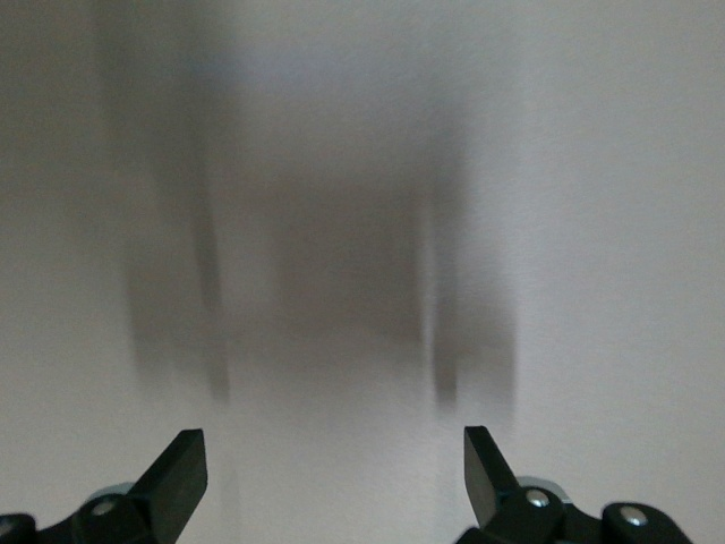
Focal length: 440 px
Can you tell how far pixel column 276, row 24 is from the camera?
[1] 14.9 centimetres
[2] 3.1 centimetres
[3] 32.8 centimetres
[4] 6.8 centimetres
1

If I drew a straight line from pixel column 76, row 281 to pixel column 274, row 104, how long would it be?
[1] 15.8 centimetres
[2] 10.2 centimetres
2

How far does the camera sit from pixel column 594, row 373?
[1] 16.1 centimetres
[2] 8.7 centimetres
1

